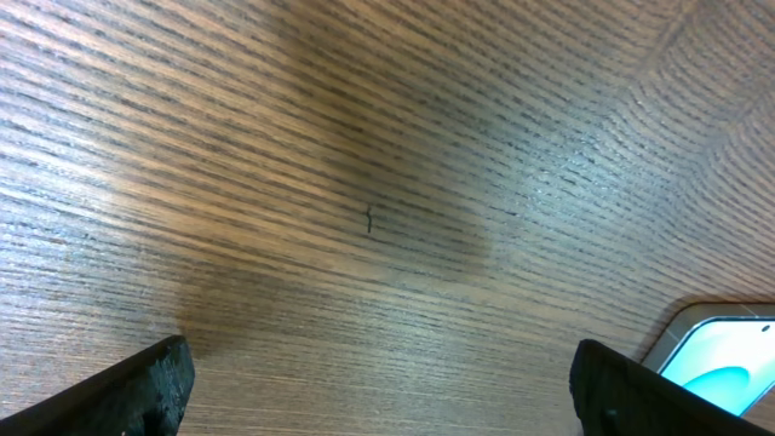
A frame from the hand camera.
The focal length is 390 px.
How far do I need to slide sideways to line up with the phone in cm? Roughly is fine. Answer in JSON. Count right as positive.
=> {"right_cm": 12}
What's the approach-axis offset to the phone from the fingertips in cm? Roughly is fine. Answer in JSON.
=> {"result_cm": 4}
